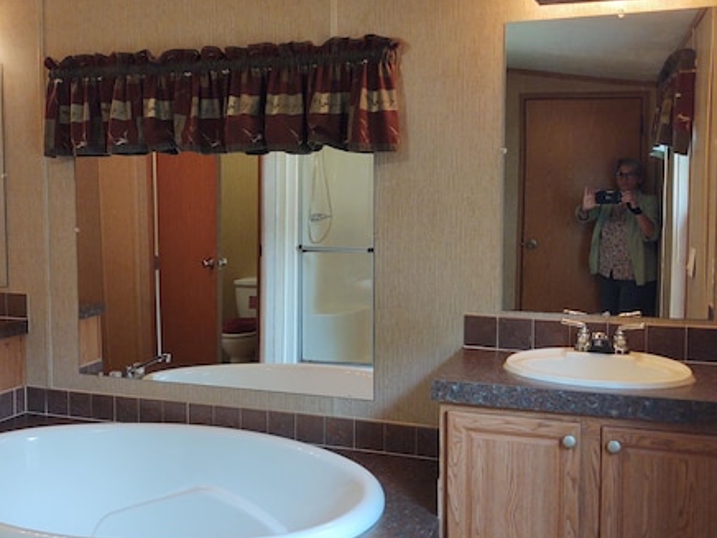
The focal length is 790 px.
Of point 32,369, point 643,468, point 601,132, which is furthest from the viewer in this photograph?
point 32,369

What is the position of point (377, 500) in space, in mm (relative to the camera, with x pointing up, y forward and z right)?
(-627, 2161, 49)

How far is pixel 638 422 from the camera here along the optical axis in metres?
1.98

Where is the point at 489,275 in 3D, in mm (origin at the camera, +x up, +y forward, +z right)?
(-20, 2582, 417)

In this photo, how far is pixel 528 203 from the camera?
8.43ft

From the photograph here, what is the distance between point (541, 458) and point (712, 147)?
3.50 feet

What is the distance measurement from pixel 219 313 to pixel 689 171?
1637 millimetres

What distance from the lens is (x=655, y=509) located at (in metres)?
1.99

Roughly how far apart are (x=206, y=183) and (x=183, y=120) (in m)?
0.24

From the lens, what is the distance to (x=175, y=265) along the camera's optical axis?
2.96 meters

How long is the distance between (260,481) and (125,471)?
0.52 metres

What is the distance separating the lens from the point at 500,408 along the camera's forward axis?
2.07m

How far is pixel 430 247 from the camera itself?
261cm

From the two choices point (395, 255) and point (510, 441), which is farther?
point (395, 255)

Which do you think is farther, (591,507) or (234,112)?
(234,112)

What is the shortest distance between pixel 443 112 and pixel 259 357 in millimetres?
1081

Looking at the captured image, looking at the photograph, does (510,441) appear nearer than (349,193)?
Yes

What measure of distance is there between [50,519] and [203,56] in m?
1.69

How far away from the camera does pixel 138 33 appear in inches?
112

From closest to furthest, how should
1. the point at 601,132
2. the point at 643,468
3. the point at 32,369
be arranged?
the point at 643,468
the point at 601,132
the point at 32,369

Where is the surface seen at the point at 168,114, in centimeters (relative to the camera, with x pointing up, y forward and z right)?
(56, 280, -69)

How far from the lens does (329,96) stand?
2607 millimetres

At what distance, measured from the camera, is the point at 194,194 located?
2891 millimetres
